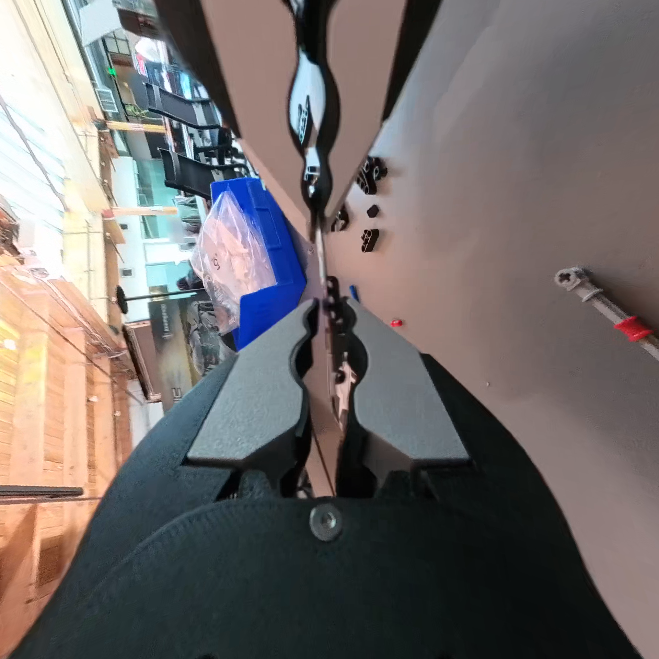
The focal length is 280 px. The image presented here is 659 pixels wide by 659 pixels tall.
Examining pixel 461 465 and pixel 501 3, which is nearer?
pixel 461 465

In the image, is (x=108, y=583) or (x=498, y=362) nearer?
(x=108, y=583)

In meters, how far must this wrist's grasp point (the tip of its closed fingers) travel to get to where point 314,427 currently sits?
0.438

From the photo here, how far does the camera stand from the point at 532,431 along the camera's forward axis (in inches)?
5.96

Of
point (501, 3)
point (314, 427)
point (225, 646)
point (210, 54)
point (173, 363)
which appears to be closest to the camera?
point (225, 646)

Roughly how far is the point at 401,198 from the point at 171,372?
55.5 centimetres

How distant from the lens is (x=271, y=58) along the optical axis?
0.293ft

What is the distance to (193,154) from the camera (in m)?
2.652

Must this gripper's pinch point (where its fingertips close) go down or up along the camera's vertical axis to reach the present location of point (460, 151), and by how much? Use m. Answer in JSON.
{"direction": "up", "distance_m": 0.087}

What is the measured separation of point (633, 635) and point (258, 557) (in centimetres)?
20.0

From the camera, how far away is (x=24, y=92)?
429.4 centimetres

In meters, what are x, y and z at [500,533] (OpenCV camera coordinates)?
(0.031, 0.037, 0.051)

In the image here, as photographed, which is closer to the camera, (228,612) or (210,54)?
(228,612)

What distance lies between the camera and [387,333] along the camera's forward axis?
4.12 inches

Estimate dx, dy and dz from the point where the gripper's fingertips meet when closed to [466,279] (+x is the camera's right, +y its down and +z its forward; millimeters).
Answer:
(85, -16, 20)

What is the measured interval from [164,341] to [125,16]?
1413mm

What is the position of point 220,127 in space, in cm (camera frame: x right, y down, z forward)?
(-99.2, -183.3, 250.9)

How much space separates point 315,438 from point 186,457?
1.690 feet

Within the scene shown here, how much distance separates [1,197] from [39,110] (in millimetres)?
2357

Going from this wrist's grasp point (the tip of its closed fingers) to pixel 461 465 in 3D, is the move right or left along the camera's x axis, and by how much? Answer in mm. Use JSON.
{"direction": "right", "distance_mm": 30}

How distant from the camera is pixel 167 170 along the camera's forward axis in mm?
1952

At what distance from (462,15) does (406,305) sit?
166 mm

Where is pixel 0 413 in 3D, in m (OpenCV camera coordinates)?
(-4.125, 1.053, 3.470)

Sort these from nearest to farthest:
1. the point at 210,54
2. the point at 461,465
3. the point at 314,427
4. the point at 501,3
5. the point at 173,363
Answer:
the point at 461,465 → the point at 210,54 → the point at 501,3 → the point at 314,427 → the point at 173,363

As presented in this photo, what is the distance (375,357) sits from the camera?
93mm

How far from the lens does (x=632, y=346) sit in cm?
10.9

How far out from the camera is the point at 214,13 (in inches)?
3.10
